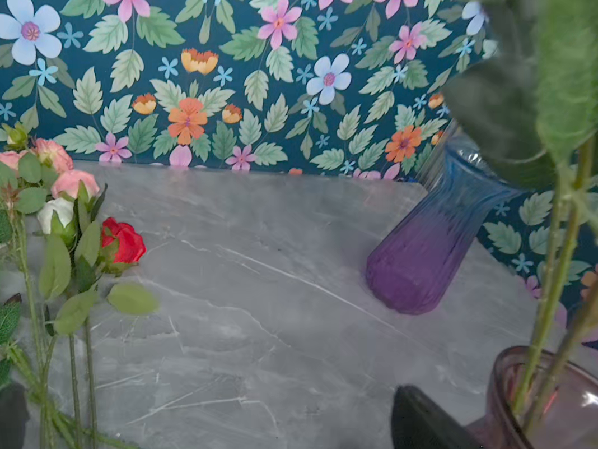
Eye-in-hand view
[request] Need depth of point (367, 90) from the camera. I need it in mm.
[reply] 762 mm
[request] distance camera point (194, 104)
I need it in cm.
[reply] 60.8 cm
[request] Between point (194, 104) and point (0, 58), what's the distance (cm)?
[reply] 29.2 cm
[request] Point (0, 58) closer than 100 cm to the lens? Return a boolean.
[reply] True
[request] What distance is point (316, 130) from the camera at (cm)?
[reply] 76.7 cm
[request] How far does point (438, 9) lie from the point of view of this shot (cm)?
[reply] 70.8 cm
